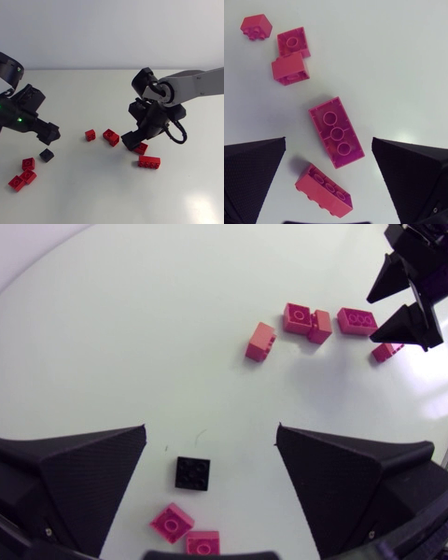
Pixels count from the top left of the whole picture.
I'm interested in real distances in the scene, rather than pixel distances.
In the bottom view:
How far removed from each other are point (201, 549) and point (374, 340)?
298 millimetres

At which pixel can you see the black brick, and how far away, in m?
(192, 472), 0.188 m

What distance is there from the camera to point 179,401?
22.5cm

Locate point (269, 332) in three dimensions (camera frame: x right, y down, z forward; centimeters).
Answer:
(4.9, -6.3, 21.9)

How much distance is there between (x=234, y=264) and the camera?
0.29 metres

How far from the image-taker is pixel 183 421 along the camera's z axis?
0.722 ft

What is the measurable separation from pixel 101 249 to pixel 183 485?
1.429ft

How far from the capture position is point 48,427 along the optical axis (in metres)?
0.20

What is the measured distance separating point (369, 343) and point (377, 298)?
0.07 meters

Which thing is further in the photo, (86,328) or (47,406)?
(86,328)

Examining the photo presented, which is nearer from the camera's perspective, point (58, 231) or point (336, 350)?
point (336, 350)

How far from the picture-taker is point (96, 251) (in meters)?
0.29

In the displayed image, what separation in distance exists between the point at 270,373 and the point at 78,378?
0.24m

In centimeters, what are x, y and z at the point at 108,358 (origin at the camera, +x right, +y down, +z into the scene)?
(-14.4, -4.0, 23.5)

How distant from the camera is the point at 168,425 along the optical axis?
218mm

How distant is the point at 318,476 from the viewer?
0.07 m

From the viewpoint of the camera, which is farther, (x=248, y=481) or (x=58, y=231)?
(x=58, y=231)

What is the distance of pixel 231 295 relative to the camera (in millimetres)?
268
